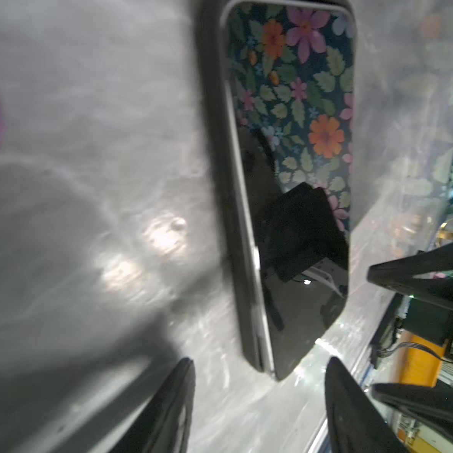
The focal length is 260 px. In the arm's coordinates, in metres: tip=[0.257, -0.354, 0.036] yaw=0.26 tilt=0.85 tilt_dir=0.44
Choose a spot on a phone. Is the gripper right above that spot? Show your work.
Phone: pixel (285, 41)
Where the gripper would land: (216, 339)
Error right in the image ≈ 0.022 m
Error up in the image ≈ 0.105 m
Image right, in the arm's axes = (cos(yaw), sin(yaw)) = (cos(0.26), sin(0.26)) = (0.966, 0.257)
Image up, in the arm's axes = (-sin(yaw), cos(yaw)) = (-0.257, 0.966)
Move = error right × image right + error up × image up = 0.022 × (0.966, 0.257) + 0.105 × (-0.257, 0.966) = (-0.006, 0.107) m
Target = tip + move = (0.257, -0.354) + (-0.006, 0.107) = (0.251, -0.247) m
Distance to move = √((-0.006)² + 0.107²) = 0.107 m
Lined up (within 0.02 m)? 0.107 ≥ 0.02, so no
